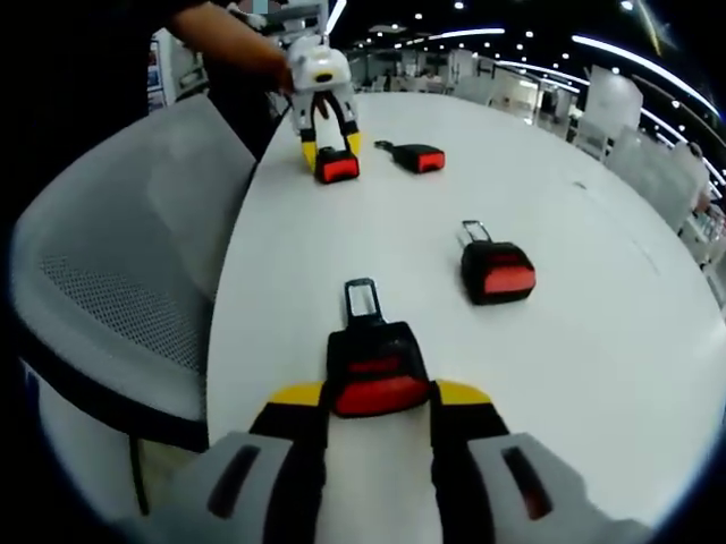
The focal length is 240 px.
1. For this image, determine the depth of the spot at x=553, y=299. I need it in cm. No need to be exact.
Maybe 16 cm.
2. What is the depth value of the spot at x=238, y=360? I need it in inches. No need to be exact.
It's about 5 in away.
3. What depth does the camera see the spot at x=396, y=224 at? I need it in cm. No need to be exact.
Depth: 22 cm.
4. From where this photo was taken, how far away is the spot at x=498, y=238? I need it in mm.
I'd say 206 mm.
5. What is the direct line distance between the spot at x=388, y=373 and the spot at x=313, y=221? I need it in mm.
171 mm
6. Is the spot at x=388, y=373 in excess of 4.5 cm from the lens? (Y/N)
Y
